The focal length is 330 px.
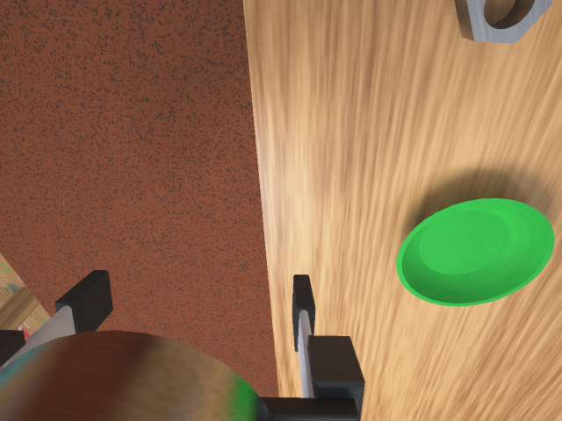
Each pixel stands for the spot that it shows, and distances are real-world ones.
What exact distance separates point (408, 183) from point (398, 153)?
0.020 metres

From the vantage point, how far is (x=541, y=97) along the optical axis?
145 millimetres

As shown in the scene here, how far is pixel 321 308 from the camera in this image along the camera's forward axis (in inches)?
9.38

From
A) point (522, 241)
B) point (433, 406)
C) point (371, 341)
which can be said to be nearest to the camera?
point (522, 241)

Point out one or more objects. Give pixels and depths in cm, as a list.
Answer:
- nut (504, 26): 12.3 cm
- bowl (475, 252): 19.2 cm

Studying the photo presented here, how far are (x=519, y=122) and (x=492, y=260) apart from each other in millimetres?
84

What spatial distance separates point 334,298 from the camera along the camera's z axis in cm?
23.1

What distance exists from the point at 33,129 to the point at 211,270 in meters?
0.131

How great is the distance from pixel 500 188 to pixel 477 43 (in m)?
0.076

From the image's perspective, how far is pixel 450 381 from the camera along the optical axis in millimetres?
276

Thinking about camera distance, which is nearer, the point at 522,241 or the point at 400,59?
the point at 400,59

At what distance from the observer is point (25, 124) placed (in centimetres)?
17.6

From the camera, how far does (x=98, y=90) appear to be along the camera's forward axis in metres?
0.162

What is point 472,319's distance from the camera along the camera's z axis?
0.757ft

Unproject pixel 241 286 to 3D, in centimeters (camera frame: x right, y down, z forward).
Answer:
(-2.8, 5.4, 23.3)

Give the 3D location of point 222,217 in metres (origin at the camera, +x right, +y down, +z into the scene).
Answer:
(-0.036, 0.004, 0.200)

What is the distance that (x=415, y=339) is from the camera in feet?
0.818

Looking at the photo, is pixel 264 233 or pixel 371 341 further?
pixel 371 341
